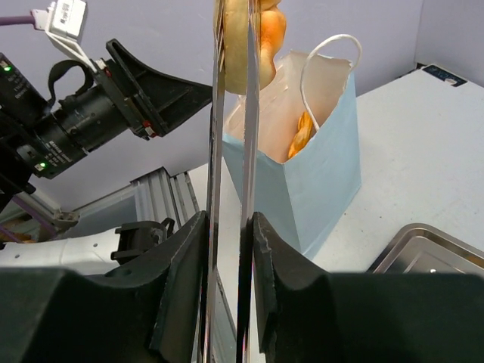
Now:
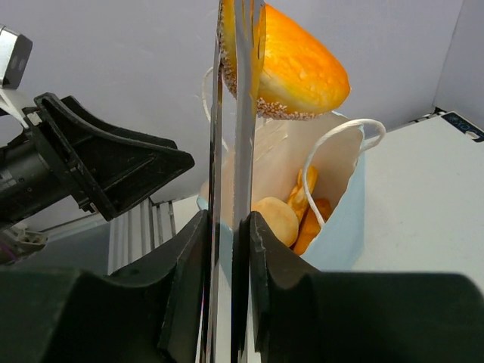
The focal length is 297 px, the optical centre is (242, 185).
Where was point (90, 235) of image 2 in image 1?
[118, 208]
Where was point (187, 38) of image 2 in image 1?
[189, 16]
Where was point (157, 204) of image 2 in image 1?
[174, 176]
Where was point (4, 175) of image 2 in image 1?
[80, 113]
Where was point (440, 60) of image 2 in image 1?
[416, 17]
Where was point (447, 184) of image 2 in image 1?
[431, 124]
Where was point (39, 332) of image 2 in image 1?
on the gripper
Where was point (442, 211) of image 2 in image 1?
[428, 146]
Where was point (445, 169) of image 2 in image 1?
[428, 112]
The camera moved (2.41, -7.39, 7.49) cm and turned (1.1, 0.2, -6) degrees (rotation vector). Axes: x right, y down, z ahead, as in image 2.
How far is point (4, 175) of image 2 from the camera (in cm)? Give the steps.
Same point in image 1: (80, 113)
Lens distortion: small
With the camera's turn undone = (80, 113) rotated by (-1.1, -0.2, 6) degrees = (88, 102)
Disparity in x = 88 − 4 = 84 px
Pixels from centre = 88 − 242 = -154 px
Depth = (focal length × move right − pixels from centre × move ahead) ÷ disparity = (297 × 2.41 − (-154) × 7.49) ÷ 84 = (715.77 − (-1153.46)) ÷ 84 = 1869.23 ÷ 84 = 22.3 cm
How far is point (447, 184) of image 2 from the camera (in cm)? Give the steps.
Same point in image 1: (431, 124)
Lens distortion: small
With the camera's turn undone = (431, 124) rotated by (-1.1, -0.2, 6) degrees = (434, 150)
Disparity in y = 150 − 184 = -34 px
Pixels from centre = 150 − 185 = -35 px
Depth = (focal length × move down − pixels from centre × move ahead) ÷ disparity = (297 × (-7.39) − (-35) × 7.49) ÷ (-34) = (-2194.83 − (-262.15)) ÷ (-34) = -1932.68 ÷ (-34) = 56.8 cm
